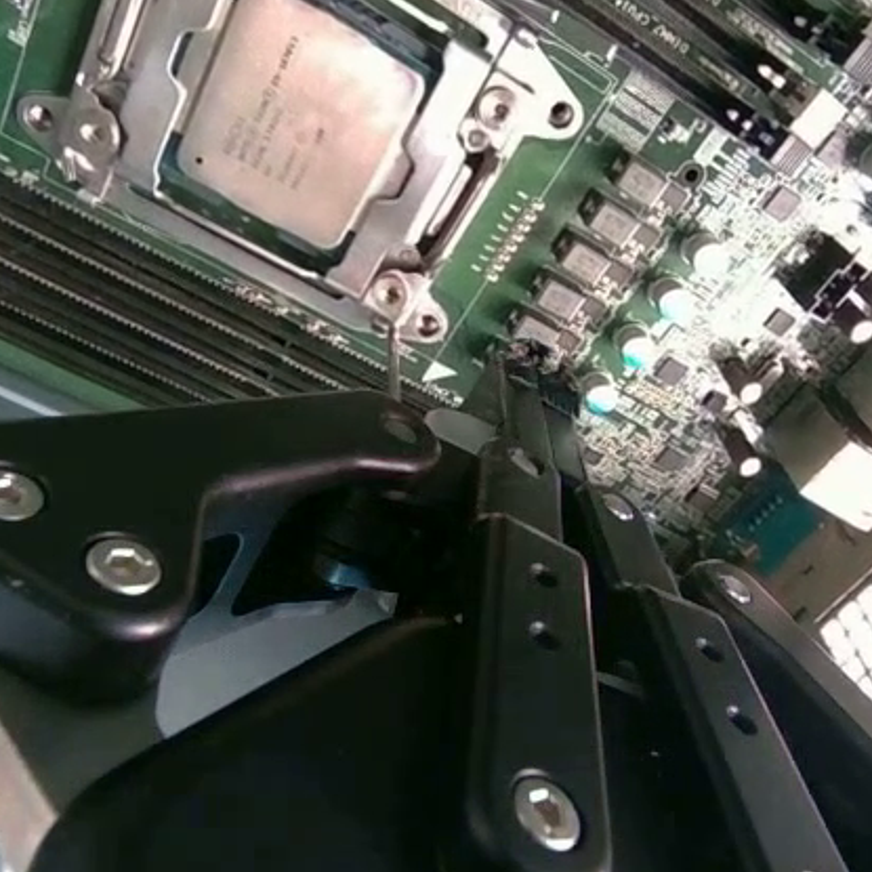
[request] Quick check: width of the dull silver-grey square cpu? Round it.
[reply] About 4 cm across.
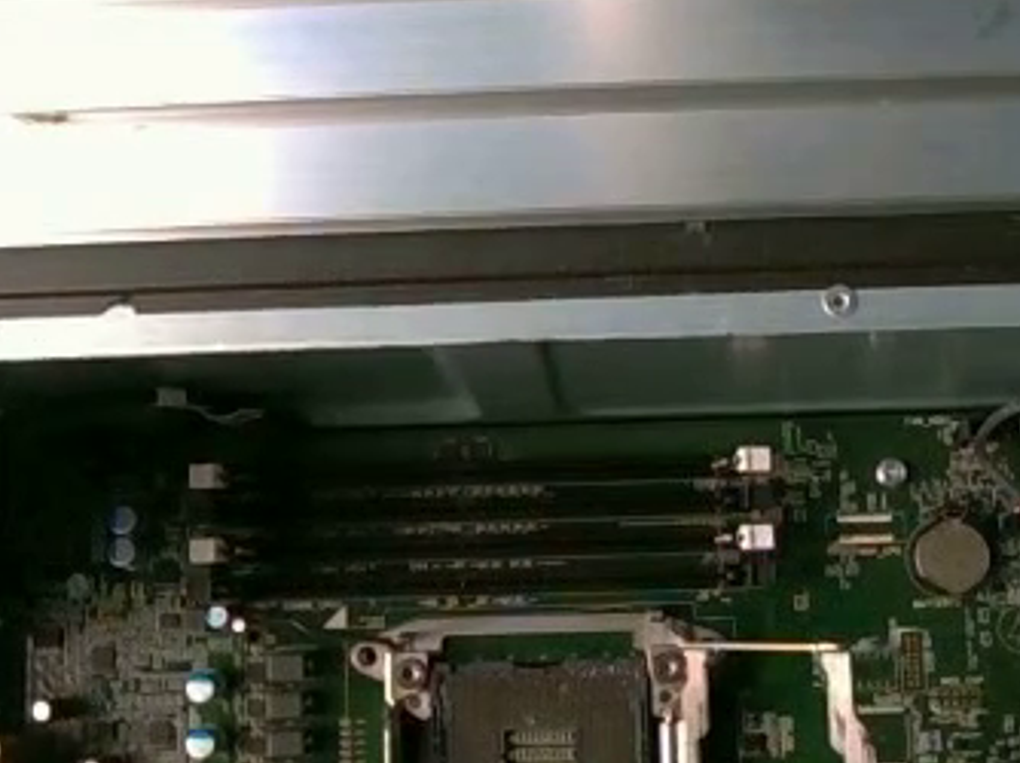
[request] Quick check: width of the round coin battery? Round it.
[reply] About 2 cm across.
